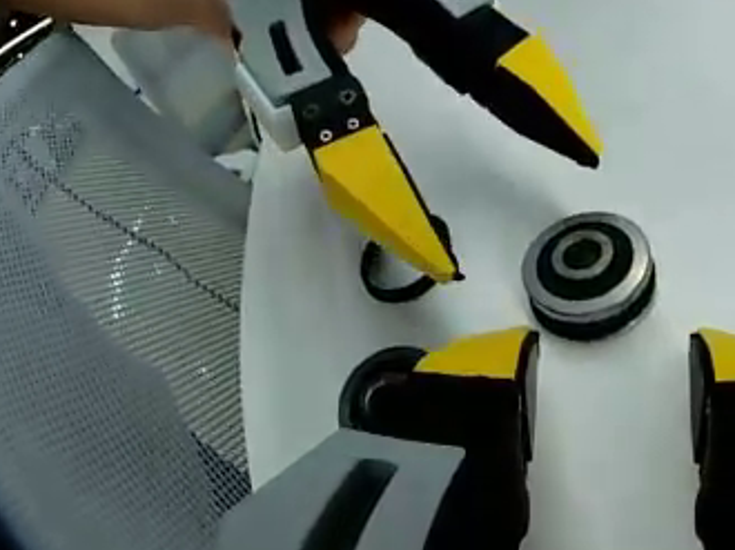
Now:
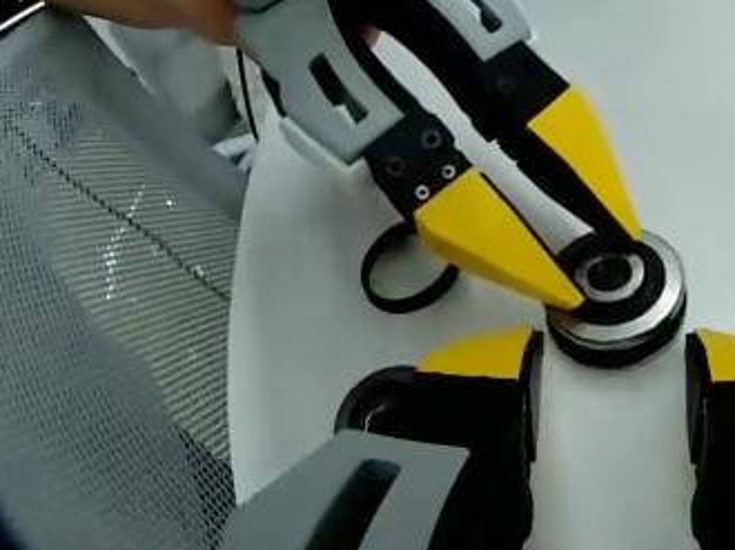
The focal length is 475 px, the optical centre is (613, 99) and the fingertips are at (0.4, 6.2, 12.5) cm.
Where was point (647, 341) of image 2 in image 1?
[620, 312]
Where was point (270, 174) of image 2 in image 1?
[272, 181]
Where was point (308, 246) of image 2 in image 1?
[311, 244]
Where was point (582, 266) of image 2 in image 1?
[557, 248]
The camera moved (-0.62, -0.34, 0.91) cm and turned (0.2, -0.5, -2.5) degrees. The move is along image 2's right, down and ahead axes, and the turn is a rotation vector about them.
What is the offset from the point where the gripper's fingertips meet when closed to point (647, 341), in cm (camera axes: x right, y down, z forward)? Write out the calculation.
Same point in image 1: (620, 312)
Lens distortion: too large to triangulate
Depth by eye ≈ 11.6 cm
Right of the camera ≈ 0.9 cm
Down from the camera ≈ 6.6 cm
From the fingertips = (right, down, depth) - fingertips = (0.9, 6.6, 11.6) - (0.4, 6.2, 12.5) = (0.5, 0.4, -0.9) cm
If I closed now, would that point be between the fingertips? yes
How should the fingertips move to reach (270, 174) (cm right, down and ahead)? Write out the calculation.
Same point in image 1: (272, 181)
Lens distortion: too large to triangulate
Depth by eye ≈ 23.3 cm
Right of the camera ≈ -21.0 cm
Down from the camera ≈ 4.6 cm
From the fingertips = (right, down, depth) - fingertips = (-21.0, 4.6, 23.3) - (0.4, 6.2, 12.5) = (-21.4, -1.6, 10.8) cm
If I closed now, would that point be between the fingertips? no
